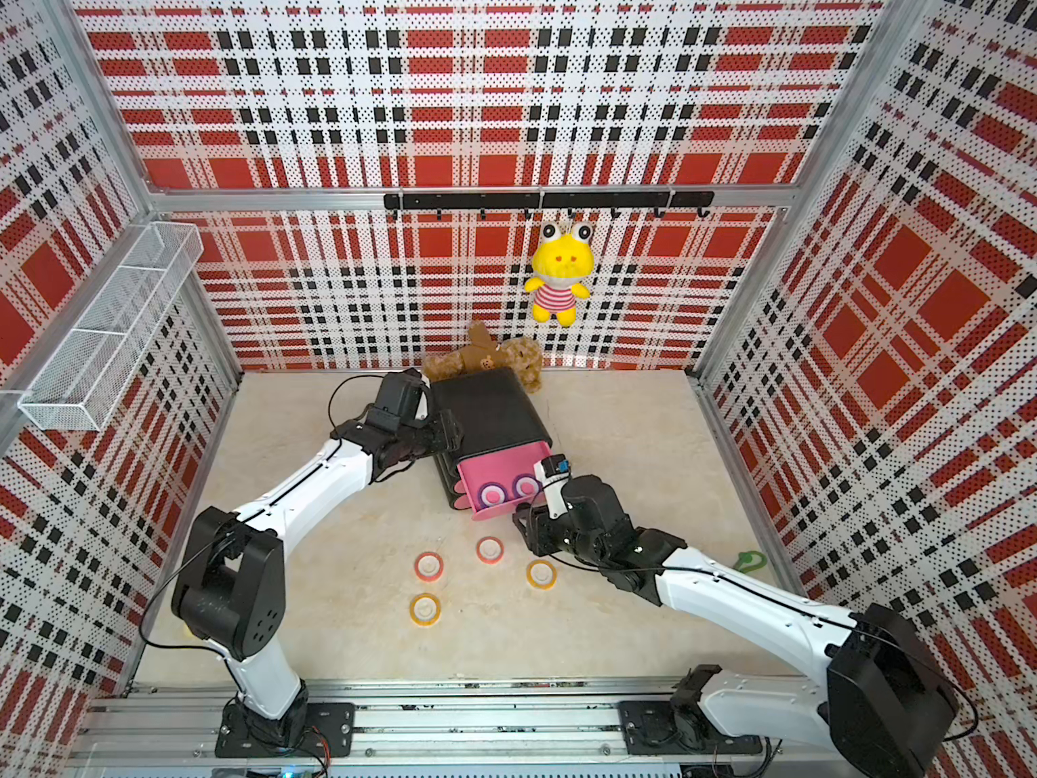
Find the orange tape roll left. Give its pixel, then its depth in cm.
(425, 610), 86.8 cm
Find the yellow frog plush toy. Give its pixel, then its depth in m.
(562, 261), 0.936 m
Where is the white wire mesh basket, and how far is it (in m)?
(77, 387), 0.697 m
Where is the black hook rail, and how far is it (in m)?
(657, 201), 0.902 m
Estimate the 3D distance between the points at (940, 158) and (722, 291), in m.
0.443
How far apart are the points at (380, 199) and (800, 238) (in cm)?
80.0
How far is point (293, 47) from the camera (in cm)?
74.7
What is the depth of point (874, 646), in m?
0.461
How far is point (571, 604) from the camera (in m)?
0.885
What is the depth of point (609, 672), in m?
0.808
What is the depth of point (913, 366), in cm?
71.6
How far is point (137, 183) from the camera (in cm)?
87.4
